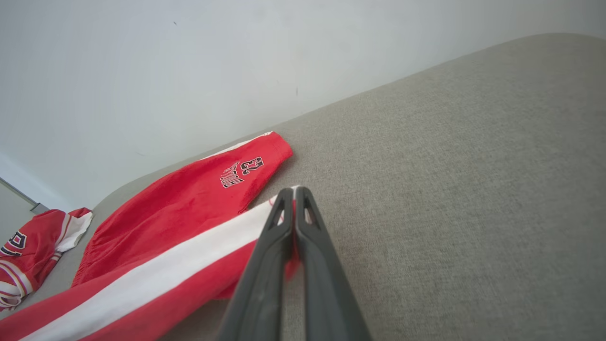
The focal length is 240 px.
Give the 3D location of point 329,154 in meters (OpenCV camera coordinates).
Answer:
(0.031, -0.019, 0.277)

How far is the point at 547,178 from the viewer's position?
15.8cm

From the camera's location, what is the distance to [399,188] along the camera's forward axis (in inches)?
7.98

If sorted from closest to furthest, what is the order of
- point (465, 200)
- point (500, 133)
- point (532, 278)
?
point (532, 278) < point (465, 200) < point (500, 133)

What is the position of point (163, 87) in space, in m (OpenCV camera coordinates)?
(-0.351, -0.210, 0.581)

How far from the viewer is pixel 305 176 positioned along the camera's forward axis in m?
0.266

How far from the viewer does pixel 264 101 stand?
58.1 cm

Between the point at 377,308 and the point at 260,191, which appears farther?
the point at 260,191

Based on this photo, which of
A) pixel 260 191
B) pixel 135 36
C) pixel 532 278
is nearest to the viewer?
pixel 532 278

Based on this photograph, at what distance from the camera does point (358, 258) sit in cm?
17.6

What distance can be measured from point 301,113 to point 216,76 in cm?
22.0

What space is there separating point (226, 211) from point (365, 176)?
159mm

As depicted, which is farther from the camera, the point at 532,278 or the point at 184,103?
the point at 184,103

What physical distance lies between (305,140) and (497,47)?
30.4cm

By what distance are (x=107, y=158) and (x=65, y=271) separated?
516 millimetres

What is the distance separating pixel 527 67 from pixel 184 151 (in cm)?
76.3

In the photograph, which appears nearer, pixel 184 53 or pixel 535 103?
pixel 535 103

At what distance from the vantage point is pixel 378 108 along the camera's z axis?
0.314 m

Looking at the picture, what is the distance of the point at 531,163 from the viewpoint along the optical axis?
0.559 ft

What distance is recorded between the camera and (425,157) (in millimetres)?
215

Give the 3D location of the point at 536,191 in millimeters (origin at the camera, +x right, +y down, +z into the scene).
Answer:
(161, 14, 156)

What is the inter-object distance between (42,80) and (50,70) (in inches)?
2.13

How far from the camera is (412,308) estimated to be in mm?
141
